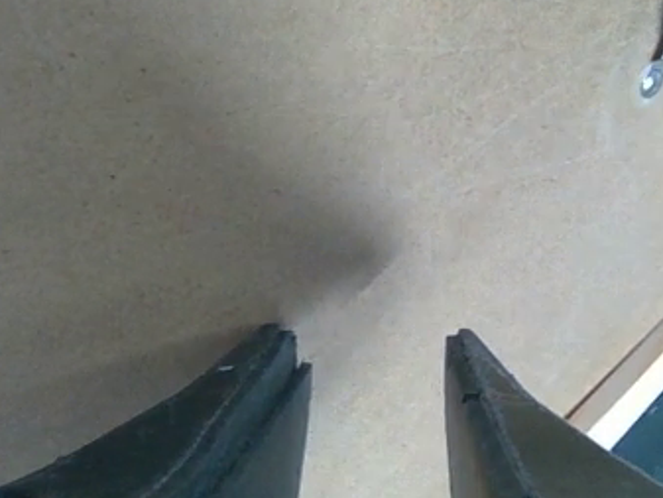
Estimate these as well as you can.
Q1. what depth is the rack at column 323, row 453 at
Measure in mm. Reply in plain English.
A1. This photo doesn't show any rack.

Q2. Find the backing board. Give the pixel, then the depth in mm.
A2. column 58, row 18, 96 millimeters

